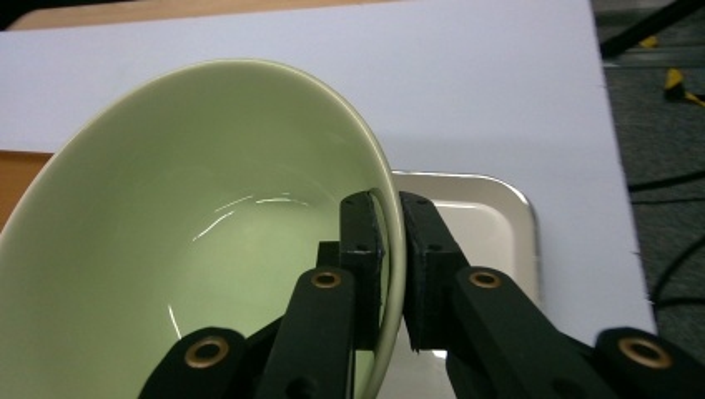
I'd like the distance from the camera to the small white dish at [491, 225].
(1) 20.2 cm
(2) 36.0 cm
1
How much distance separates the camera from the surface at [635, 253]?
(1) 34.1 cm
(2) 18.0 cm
2
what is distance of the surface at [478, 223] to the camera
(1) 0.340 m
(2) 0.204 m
2
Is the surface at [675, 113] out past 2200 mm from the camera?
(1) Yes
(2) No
2
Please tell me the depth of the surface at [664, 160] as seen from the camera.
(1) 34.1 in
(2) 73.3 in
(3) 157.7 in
1
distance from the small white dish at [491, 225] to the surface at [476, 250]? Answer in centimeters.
1.8 cm
